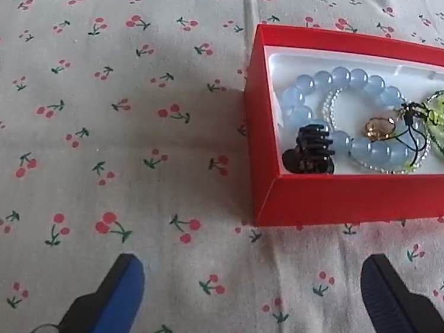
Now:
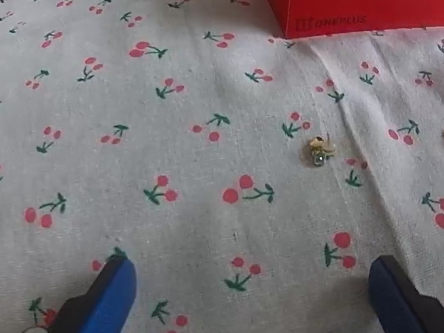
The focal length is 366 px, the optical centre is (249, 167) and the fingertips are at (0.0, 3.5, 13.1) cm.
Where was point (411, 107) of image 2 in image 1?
[352, 325]
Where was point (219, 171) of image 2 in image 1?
out of view
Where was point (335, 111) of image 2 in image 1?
[274, 331]
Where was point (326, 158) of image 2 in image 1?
out of view
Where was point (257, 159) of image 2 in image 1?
out of view
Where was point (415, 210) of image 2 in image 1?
out of view
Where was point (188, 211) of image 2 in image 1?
out of view
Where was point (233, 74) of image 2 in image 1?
[188, 282]
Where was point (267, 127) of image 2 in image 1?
out of view
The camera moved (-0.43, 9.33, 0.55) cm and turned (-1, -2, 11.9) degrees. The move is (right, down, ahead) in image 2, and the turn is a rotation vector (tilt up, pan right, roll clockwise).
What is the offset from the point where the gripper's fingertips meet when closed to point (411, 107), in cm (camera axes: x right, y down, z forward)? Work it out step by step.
Match in image 1: (352, 325)
Lens distortion: too large to triangulate
Depth by eye ≈ 15.9 cm
Right of the camera ≈ 7.6 cm
Down from the camera ≈ -2.8 cm
From the fingertips = (right, down, depth) − fingertips = (7.6, -2.8, 15.9) − (0.0, 3.5, 13.1) = (7.6, -6.3, 2.8) cm
Between the fingers? no
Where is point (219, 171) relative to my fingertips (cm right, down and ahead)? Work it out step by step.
Match in image 1: out of view, so can't triangulate
Depth by eye ≈ 13.6 cm
Right of the camera = (x − centre x) × depth / focal length = (219 − 249) × 13.6 / 366 = -1.1 cm
Down from the camera = (y − centre y) × depth / focal length = (171 − 167) × 13.6 / 366 = 0.1 cm
From the fingertips = (right, down, depth) − fingertips = (-1.1, 0.1, 13.6) − (0.0, 3.5, 13.1) = (-1.1, -3.4, 0.5) cm
Between the fingers? no
